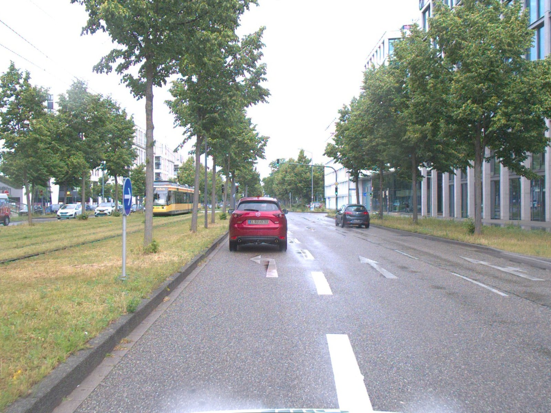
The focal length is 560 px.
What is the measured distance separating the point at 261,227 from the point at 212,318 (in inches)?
358

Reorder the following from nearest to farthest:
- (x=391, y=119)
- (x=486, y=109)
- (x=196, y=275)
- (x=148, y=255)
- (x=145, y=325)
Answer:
(x=145, y=325) < (x=196, y=275) < (x=148, y=255) < (x=486, y=109) < (x=391, y=119)

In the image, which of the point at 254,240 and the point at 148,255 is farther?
the point at 254,240

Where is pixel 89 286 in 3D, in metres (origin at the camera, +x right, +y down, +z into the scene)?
(-2.97, 1.22, 8.85)

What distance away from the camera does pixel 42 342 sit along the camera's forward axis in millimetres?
5357

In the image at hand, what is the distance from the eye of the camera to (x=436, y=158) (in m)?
32.7

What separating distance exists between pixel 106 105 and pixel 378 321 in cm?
4039

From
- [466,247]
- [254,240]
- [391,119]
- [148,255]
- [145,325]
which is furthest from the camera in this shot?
[391,119]

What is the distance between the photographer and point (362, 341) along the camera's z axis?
640cm

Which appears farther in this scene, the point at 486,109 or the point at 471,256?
the point at 486,109

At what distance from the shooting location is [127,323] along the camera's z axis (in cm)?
647

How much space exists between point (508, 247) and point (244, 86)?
13.3 m

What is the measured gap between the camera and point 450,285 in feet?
34.6

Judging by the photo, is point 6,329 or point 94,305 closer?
point 6,329

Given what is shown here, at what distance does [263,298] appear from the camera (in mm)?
8975

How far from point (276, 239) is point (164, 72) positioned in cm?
576

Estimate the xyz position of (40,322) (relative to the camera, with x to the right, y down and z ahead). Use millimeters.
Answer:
(-2733, 1285, 6456)

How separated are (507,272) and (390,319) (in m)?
6.24

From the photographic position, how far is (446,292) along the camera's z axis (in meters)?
9.76

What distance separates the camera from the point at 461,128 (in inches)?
970

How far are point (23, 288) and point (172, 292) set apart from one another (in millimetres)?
2407

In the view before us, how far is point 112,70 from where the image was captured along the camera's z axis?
12.6 m

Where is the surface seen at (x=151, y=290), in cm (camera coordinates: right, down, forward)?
(-191, 123, 854)
